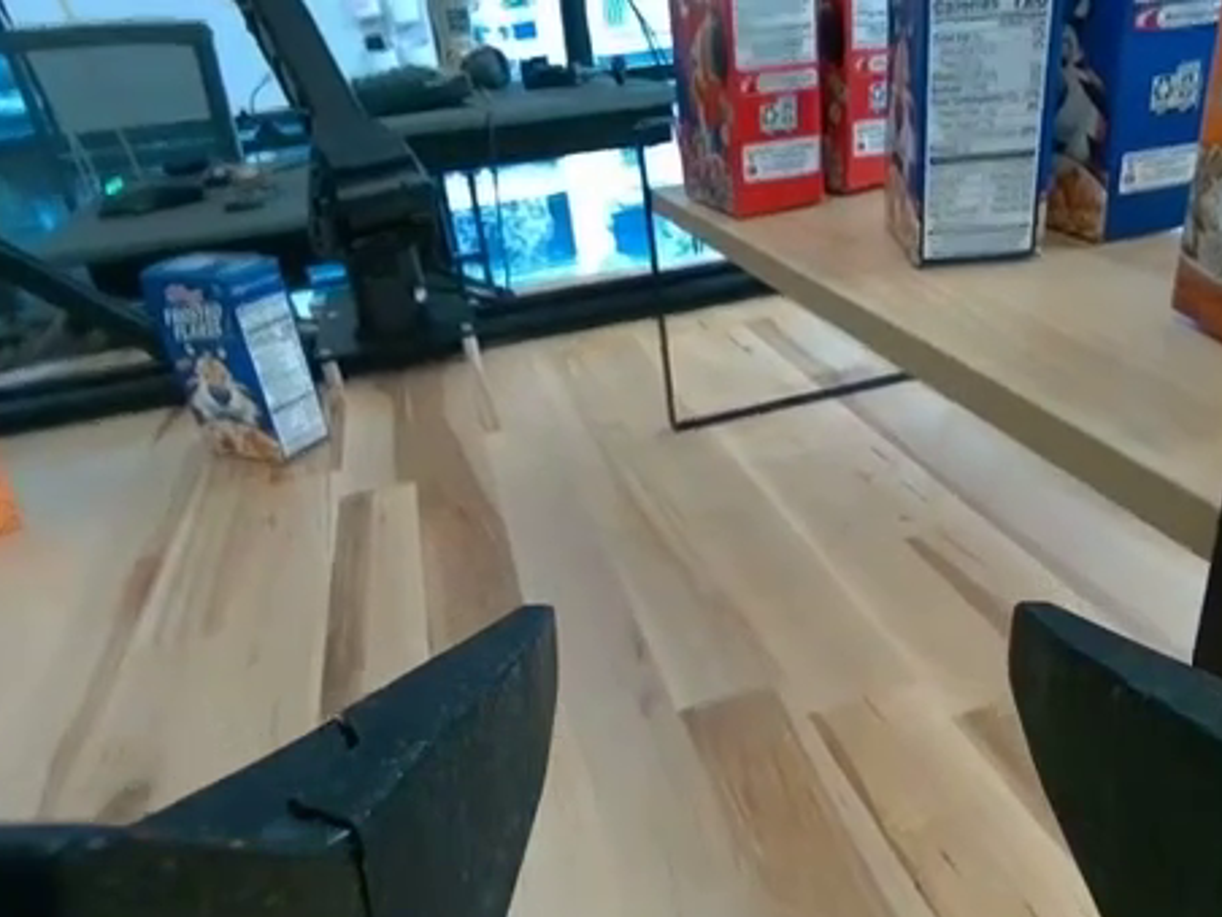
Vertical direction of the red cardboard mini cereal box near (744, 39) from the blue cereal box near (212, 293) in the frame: up
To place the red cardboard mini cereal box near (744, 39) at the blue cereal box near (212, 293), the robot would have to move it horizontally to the left in the image.
